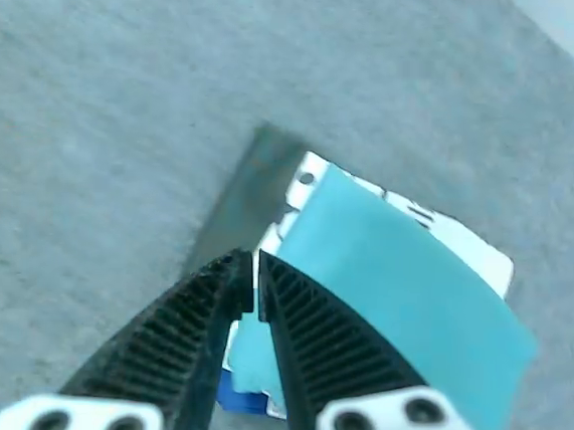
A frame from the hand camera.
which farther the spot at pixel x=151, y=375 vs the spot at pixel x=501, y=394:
The spot at pixel x=501, y=394
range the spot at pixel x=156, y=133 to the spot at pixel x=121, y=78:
0.039 m
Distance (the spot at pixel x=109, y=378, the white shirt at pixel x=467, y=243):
0.259 m
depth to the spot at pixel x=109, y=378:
0.085 m
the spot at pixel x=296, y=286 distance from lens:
0.117 m
